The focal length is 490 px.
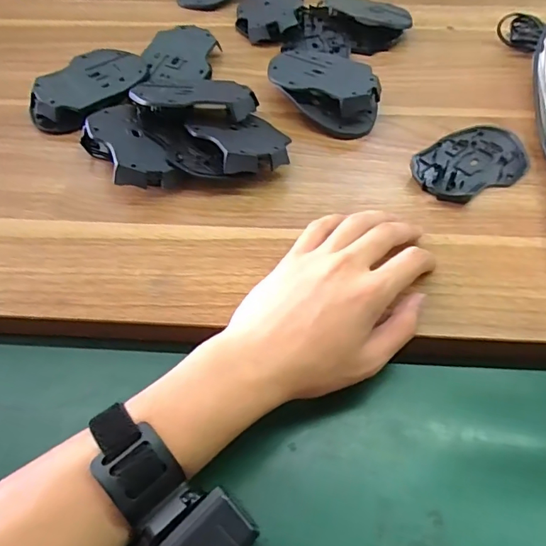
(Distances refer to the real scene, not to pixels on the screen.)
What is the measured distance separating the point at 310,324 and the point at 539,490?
0.168m

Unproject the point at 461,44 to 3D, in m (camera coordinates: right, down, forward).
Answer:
(0.210, -0.254, 0.543)

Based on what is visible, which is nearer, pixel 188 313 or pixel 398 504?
pixel 398 504

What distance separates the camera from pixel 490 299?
345 millimetres

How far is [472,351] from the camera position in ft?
1.065

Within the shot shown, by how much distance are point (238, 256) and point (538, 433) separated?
23.5 centimetres

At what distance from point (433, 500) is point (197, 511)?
0.141 meters

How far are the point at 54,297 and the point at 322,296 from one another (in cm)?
19.1

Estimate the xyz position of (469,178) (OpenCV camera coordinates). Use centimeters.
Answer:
(16.7, -8.0, 41.4)

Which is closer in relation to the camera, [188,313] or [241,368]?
[241,368]

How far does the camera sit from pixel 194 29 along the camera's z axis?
0.545 metres

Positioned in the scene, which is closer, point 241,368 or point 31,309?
point 241,368

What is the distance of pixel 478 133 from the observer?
45.0 cm

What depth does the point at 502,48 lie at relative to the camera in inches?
20.89

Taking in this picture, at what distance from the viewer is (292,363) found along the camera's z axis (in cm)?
28.7

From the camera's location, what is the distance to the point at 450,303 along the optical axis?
0.341 metres

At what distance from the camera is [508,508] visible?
28.7cm

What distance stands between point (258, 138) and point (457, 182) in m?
0.173

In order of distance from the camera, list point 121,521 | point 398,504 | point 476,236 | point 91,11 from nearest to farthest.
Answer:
1. point 121,521
2. point 398,504
3. point 476,236
4. point 91,11

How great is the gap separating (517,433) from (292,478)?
0.147m

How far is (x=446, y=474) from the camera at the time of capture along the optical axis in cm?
30.0

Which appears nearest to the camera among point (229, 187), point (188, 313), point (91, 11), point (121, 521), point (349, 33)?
point (121, 521)

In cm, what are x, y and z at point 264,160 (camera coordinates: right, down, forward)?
(-0.7, -9.3, 40.5)
